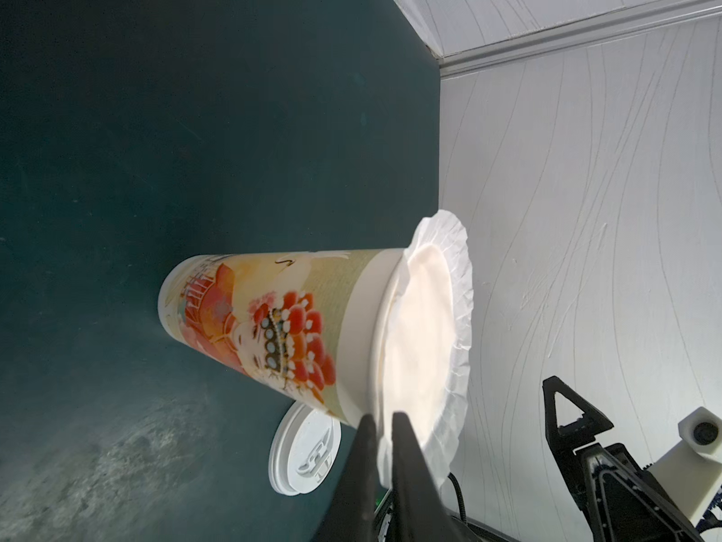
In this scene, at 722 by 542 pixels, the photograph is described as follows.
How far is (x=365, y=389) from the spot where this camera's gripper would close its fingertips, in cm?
1.4

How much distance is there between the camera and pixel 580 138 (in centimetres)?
52.2

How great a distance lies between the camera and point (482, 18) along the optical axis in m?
0.50

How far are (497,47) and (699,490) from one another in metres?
0.66

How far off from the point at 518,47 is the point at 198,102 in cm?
60.0

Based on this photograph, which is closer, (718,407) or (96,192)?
(96,192)

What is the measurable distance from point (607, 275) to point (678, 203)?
0.15 m

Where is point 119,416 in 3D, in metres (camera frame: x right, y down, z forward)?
(-0.140, 0.079, 0.191)

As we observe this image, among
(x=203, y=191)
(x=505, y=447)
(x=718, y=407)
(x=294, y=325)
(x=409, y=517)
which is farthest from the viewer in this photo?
(x=505, y=447)

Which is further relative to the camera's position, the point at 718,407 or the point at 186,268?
the point at 718,407

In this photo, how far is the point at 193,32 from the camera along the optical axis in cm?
20.5

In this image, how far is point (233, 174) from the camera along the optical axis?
23.7cm

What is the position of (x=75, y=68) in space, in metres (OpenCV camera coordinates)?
(-0.143, -0.095, 0.162)

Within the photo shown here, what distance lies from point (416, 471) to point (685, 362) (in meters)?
0.68

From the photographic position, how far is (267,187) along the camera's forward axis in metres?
0.26

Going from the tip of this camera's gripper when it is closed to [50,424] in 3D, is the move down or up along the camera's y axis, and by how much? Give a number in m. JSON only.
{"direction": "down", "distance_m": 0.024}

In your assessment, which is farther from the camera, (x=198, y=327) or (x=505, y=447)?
(x=505, y=447)

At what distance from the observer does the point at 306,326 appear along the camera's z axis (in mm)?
117

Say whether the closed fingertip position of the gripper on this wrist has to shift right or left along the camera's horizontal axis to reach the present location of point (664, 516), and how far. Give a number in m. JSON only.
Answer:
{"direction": "right", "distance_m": 0.213}

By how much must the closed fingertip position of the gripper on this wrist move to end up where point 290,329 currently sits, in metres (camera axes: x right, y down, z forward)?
(-0.035, -0.027, 0.025)

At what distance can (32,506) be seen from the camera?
16.5 cm

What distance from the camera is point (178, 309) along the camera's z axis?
0.602 feet

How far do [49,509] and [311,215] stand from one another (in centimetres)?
24.2

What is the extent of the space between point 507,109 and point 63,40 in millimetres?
638

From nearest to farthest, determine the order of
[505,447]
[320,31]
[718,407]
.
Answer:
1. [320,31]
2. [718,407]
3. [505,447]

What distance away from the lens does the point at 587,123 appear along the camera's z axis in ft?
1.69

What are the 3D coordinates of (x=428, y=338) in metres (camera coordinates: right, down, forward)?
(0.029, 0.027, 0.128)
